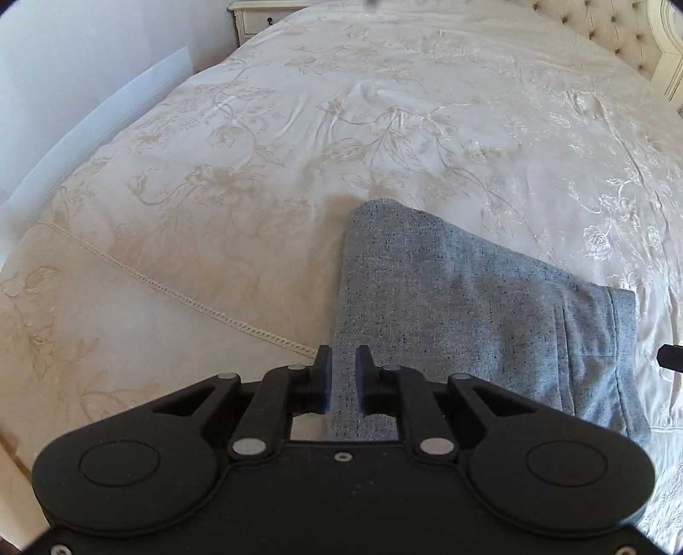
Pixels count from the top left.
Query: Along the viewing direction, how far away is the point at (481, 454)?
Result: 5.5 cm
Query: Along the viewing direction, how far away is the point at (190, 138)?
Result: 37.5 cm
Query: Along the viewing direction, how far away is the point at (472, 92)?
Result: 47.9 cm
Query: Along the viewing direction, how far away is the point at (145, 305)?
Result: 26.4 cm
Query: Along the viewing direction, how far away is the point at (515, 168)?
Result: 37.3 cm
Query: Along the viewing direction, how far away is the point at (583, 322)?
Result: 23.9 cm
